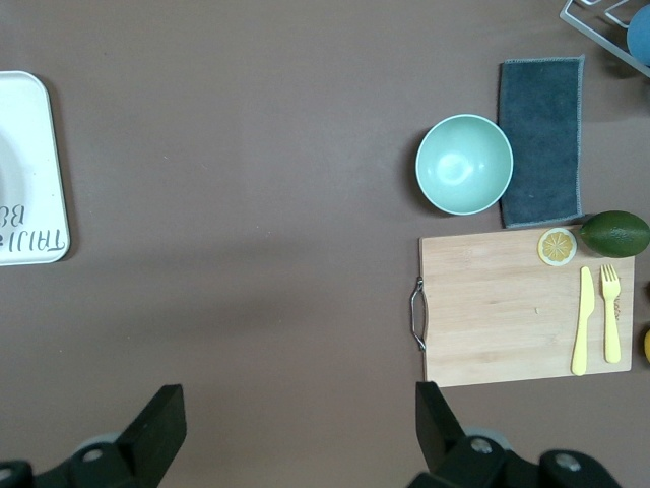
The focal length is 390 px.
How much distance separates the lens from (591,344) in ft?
1.993

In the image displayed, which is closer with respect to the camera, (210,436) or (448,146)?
(448,146)

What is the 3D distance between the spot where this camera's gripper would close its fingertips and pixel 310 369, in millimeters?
464

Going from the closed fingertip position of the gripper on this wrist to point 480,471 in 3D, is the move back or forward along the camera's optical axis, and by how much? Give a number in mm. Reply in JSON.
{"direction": "back", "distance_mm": 70}

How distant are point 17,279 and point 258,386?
0.393 meters

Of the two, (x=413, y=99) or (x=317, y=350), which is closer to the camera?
(x=413, y=99)

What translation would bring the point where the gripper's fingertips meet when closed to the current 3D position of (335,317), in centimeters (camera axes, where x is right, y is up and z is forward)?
(2.3, -5.0, 43.6)

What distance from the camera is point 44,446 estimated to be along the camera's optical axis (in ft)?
2.004

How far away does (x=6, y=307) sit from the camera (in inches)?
22.94

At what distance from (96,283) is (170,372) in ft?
0.570

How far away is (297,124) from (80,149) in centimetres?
31.2

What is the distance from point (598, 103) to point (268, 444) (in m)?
0.723

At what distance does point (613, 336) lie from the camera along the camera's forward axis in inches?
23.81

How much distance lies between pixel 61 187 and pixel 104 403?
33.4 centimetres

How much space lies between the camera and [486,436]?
0.107 m

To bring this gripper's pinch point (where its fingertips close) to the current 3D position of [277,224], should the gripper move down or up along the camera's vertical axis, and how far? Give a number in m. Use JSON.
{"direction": "up", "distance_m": 0.091}

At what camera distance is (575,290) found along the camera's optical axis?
59.6cm

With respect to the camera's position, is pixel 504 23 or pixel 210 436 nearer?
pixel 504 23

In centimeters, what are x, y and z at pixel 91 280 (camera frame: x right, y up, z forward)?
(-35.1, -5.1, 58.1)

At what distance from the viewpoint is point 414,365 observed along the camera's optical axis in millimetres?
613

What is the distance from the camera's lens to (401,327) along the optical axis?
1.984 feet

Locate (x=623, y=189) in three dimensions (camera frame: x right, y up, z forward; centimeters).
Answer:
(44.8, 8.5, 59.0)

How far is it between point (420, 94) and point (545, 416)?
0.543 meters

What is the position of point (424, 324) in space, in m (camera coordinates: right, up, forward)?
(0.148, -0.121, 0.600)

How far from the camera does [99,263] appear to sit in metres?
0.579
